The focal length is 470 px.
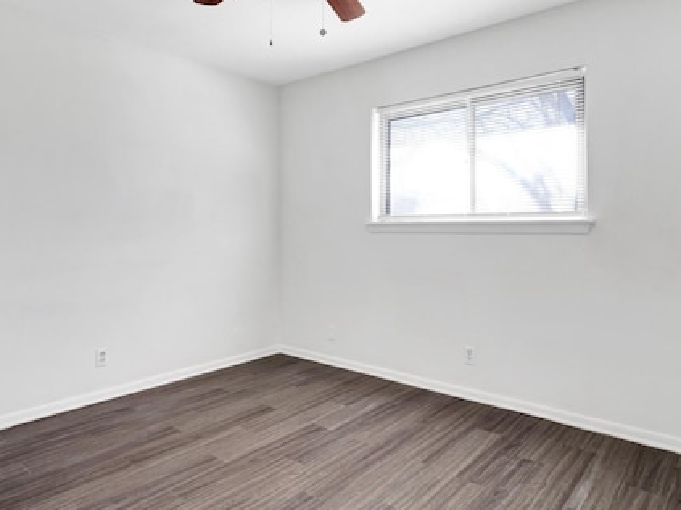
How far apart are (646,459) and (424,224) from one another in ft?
6.25

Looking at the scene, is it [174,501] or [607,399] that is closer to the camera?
[174,501]

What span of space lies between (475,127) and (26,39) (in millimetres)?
3038

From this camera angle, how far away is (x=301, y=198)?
173 inches

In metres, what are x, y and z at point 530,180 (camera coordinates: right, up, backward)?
(1.26, 0.50, -3.08)

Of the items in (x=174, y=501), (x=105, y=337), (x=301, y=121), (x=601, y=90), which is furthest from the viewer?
(x=301, y=121)

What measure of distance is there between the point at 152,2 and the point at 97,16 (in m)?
0.49

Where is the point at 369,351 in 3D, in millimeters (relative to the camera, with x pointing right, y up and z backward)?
(241, -789, -3957)

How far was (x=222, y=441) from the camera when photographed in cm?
275

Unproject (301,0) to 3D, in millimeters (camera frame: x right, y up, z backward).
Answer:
(-233, 1544, -2724)

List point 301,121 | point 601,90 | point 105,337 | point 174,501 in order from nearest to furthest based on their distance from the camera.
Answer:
point 174,501 < point 601,90 < point 105,337 < point 301,121

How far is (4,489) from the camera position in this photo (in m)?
2.26

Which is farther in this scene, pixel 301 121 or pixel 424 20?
pixel 301 121

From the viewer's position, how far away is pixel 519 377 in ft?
10.3

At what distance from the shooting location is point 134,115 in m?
3.43

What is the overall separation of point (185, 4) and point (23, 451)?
2.73 metres

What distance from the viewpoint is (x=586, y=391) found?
2864 millimetres

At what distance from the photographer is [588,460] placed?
250 centimetres

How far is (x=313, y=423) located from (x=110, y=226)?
77.9 inches

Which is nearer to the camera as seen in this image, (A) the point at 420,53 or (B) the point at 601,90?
(B) the point at 601,90

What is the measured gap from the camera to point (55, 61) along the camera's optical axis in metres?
3.00

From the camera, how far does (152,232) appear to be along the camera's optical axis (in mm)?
3604

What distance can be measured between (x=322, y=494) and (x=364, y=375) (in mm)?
1738
